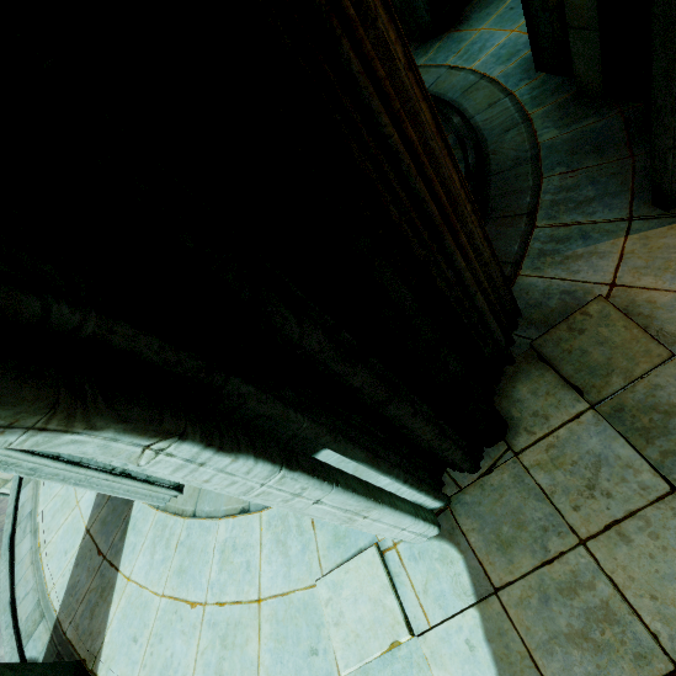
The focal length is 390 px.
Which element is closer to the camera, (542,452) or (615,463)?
(615,463)

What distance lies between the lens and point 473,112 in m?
6.48

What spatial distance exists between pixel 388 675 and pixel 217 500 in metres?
2.97

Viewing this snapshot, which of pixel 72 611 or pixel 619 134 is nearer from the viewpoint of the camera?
pixel 619 134

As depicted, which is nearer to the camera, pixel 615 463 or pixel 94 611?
pixel 615 463

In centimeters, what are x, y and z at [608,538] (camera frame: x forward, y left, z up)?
(315, -208, -154)

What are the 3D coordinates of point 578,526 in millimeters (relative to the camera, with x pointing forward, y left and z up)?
(3266, -1914, -1500)

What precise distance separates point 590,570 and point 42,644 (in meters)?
7.61

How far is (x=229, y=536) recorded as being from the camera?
16.7ft

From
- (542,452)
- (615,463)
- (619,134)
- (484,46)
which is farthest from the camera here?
(484,46)

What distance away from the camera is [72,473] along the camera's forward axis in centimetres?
482

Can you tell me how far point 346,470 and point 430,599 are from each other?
1796 millimetres

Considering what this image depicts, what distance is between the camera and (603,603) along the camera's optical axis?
299 cm

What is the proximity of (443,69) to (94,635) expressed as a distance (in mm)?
11079

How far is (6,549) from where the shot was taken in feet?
25.4

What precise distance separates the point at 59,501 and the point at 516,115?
10.6m

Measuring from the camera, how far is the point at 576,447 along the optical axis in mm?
3515

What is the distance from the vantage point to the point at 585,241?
438cm

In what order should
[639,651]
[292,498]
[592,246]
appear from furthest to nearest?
[592,246]
[639,651]
[292,498]

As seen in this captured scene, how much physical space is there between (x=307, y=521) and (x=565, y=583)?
2.57m

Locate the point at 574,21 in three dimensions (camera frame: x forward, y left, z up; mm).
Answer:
(4680, -2836, 3812)

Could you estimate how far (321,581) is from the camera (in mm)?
4121

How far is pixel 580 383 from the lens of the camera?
369 centimetres
